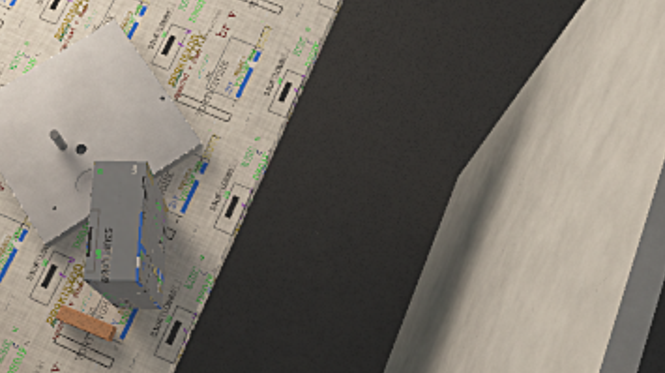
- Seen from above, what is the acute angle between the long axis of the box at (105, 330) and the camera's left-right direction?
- 20°
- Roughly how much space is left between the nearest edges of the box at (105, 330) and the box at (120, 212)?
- 0.8 in
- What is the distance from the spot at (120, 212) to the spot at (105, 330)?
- 7.6 in
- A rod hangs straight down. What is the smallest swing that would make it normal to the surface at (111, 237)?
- 0°
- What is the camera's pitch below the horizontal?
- 73°
